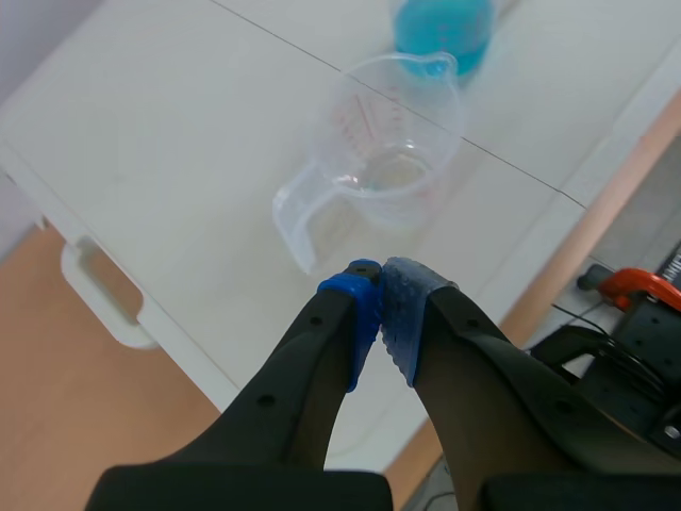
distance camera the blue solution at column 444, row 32 About 29.0 centimeters.
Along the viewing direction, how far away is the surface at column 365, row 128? It's about 34.7 centimeters away.
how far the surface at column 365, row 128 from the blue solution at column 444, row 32 They're about 9.2 centimeters apart.
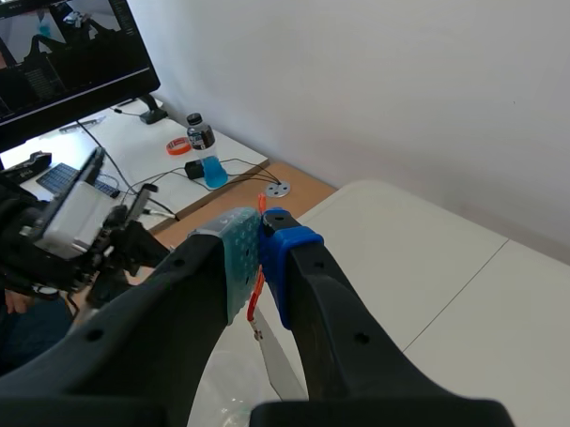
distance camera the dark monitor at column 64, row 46 About 116.1 centimeters.
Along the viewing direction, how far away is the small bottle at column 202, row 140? It's about 101.3 centimeters away.
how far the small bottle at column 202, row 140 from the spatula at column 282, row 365 They're about 72.8 centimeters apart.
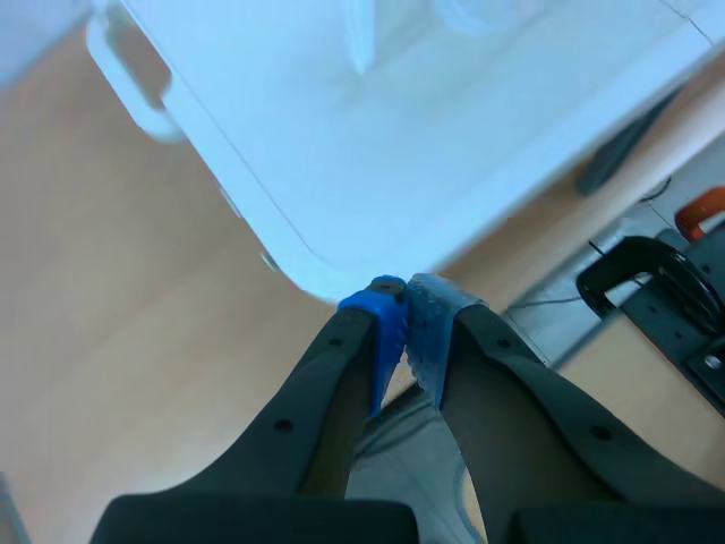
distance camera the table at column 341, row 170 About 28.0 centimeters.
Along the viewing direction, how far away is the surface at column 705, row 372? It's about 38.6 centimeters away.
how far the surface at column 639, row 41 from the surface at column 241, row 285 They're about 43.4 centimeters apart.
